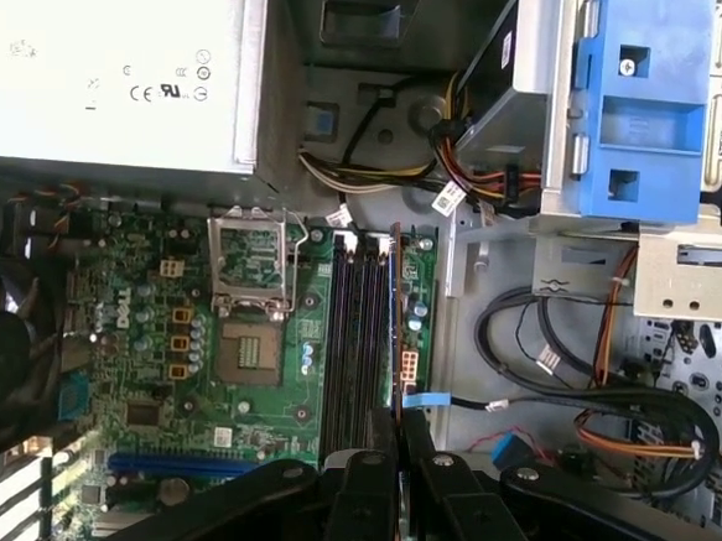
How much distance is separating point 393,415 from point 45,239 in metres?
0.233

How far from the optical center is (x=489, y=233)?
0.803 ft

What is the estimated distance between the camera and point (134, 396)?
0.321 m

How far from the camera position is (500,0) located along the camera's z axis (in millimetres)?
199

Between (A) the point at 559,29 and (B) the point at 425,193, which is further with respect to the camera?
(B) the point at 425,193

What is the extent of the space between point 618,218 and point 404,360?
6.83 inches

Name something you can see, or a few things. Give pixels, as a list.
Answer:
- ram (395, 328)

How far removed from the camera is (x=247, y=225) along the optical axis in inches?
11.69

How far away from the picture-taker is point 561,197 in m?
0.178

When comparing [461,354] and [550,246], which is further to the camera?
[461,354]

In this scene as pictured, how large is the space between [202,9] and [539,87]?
0.125 m

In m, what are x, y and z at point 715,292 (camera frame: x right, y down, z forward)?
(0.132, 0.008, 0.179)

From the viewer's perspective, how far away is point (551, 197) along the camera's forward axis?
0.585ft

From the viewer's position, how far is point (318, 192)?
329mm

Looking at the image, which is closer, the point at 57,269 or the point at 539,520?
the point at 539,520

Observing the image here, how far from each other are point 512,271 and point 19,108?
11.20 inches

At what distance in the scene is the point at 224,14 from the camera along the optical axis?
6.94 inches

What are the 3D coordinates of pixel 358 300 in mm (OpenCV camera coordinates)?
(-2, 19, 316)
